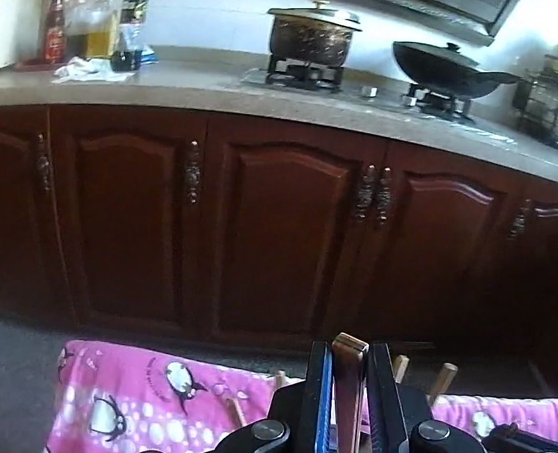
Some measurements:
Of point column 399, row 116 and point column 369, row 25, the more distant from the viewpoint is point column 369, row 25.
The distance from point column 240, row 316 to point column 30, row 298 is 70cm.
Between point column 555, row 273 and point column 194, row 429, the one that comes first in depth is point column 194, row 429.
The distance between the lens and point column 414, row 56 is 96cm.
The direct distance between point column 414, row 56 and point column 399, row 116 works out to 28cm.
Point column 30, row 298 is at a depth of 105cm.
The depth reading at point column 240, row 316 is 109cm.
